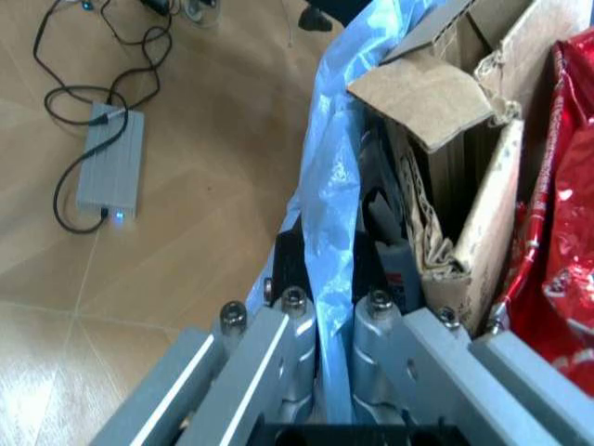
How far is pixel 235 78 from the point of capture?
44.99 inches

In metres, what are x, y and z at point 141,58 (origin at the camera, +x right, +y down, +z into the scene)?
(-0.502, -0.414, 0.985)

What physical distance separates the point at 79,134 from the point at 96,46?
0.859ft

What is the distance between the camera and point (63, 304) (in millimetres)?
671

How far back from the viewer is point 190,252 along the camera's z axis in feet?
2.752

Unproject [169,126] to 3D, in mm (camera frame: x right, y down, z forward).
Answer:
(-391, -233, 944)

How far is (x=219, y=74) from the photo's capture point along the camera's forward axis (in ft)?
3.655

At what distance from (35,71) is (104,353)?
620 millimetres

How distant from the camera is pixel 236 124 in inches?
42.01

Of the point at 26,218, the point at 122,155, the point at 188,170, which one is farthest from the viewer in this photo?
the point at 188,170

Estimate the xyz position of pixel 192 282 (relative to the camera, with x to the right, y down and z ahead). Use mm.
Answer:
(-273, 117, 812)

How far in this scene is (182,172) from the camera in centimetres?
90.9

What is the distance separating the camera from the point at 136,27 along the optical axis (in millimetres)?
1020

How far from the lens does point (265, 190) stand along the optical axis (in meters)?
1.022

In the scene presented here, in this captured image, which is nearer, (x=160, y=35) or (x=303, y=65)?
(x=160, y=35)

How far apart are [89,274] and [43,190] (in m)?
0.197

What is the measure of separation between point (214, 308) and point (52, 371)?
0.353 meters

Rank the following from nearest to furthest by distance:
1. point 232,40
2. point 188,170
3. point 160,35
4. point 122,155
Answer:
point 122,155
point 188,170
point 160,35
point 232,40

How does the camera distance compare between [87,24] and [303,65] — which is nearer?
[87,24]

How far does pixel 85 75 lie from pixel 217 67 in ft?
1.398

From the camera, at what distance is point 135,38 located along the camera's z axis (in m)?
1.003

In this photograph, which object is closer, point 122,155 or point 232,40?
point 122,155

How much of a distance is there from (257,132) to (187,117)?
0.243m
